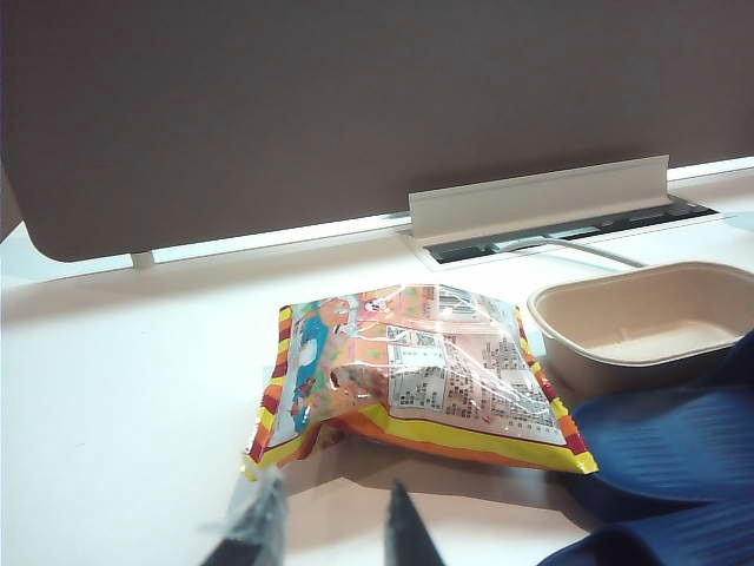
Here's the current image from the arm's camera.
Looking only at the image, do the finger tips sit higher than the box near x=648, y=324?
no

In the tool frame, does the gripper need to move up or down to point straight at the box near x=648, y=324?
down

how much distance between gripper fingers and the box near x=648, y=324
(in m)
0.401

